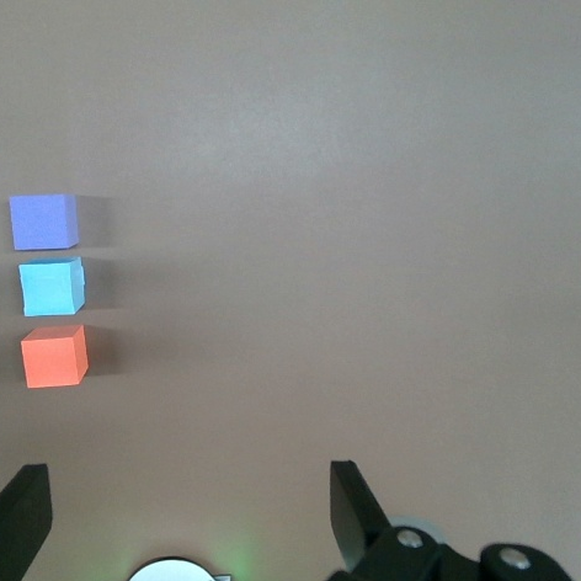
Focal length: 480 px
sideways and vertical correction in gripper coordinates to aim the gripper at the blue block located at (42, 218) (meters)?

left 0.185 meters / up 0.104 meters

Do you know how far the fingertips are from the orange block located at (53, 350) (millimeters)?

around 441 millimeters

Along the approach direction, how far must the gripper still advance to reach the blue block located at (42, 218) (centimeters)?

around 38.0 centimeters

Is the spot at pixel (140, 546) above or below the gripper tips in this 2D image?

below

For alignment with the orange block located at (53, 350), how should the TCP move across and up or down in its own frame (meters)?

left 0.185 meters / down 0.049 meters

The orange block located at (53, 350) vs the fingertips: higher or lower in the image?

higher

